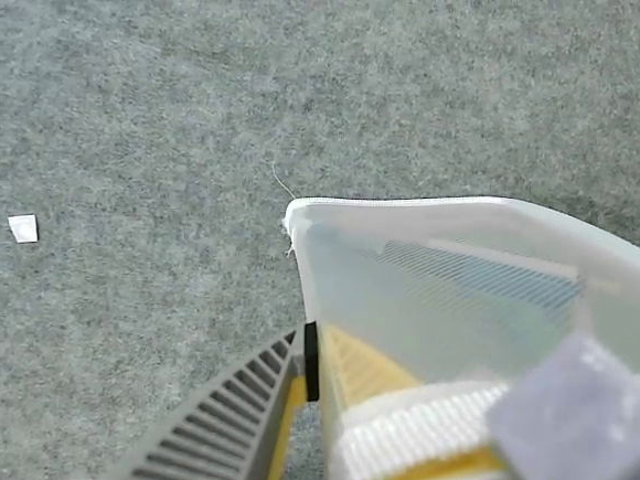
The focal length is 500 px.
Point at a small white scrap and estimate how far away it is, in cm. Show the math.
Location: (21, 228)
Endpoints: (22, 214), (25, 243)
Span in the image = sqrt((25 - 22)^2 + (243 - 214)^2) = 29 px
Actual span ≈ 1.5 cm
Distance = focal length * actual span / span in the image = 500 * 1.5 / 29 = 25.9 cm
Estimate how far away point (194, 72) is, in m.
0.276
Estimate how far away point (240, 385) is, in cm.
10.4
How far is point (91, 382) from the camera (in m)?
0.266
